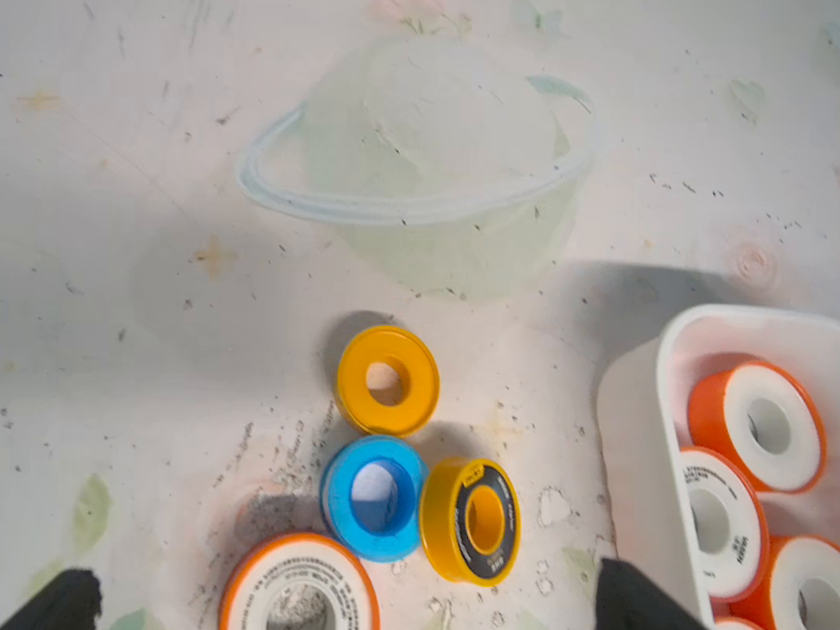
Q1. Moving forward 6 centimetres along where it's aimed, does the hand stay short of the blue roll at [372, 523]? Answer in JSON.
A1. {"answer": true}

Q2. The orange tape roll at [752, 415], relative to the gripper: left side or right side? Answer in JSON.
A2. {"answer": "right"}

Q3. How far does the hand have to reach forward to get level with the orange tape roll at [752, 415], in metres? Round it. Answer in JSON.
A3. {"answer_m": 0.19}

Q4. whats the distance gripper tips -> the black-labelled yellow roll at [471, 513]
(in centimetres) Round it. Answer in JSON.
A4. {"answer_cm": 19}

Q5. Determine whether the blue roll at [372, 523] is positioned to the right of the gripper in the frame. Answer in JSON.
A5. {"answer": true}

